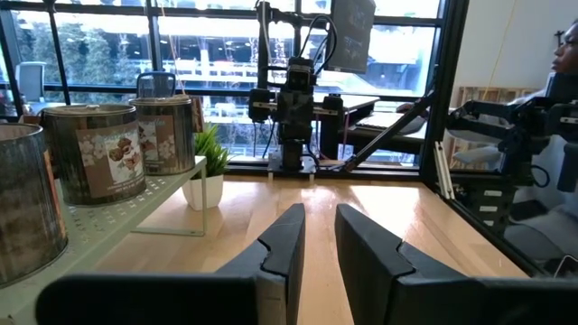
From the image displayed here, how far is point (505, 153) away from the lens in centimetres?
79.4

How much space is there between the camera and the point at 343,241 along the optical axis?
9.1cm

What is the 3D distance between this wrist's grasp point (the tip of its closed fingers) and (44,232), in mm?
191

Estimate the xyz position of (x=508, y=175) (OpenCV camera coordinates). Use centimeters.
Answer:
(58.8, 2.7, 78.3)

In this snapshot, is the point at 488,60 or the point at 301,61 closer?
the point at 301,61

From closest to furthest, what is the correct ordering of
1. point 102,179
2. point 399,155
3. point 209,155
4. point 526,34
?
point 102,179
point 209,155
point 399,155
point 526,34

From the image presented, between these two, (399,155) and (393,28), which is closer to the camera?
(399,155)

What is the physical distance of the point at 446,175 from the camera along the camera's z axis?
70.7cm

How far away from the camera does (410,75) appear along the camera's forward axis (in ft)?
10.80

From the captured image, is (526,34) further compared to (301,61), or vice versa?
(526,34)

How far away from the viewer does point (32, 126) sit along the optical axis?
0.669 ft

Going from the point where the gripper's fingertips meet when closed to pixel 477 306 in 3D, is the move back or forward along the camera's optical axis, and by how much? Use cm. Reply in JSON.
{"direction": "back", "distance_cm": 7.4}

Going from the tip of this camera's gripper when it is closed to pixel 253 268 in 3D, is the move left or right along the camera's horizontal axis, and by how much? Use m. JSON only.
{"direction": "left", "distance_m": 0.018}

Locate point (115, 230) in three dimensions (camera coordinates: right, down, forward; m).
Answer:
(-0.147, 0.054, 0.241)

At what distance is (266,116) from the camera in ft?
2.02

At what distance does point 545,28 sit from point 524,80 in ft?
1.46

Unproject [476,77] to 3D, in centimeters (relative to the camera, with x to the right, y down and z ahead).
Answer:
(168.9, -80.9, 264.7)

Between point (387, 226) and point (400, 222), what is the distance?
0.03m

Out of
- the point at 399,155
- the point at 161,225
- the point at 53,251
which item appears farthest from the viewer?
the point at 399,155

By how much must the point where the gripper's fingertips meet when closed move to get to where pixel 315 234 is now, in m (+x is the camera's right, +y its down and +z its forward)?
(0.032, 0.100, 0.400)

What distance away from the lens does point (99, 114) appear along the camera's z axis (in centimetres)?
26.3

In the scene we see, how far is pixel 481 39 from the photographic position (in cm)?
256.8

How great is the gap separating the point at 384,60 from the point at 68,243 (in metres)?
3.48

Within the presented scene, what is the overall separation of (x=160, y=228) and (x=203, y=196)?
0.09 meters

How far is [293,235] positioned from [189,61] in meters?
3.65

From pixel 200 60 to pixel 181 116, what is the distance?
327.4cm

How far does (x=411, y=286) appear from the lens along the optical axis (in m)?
0.05
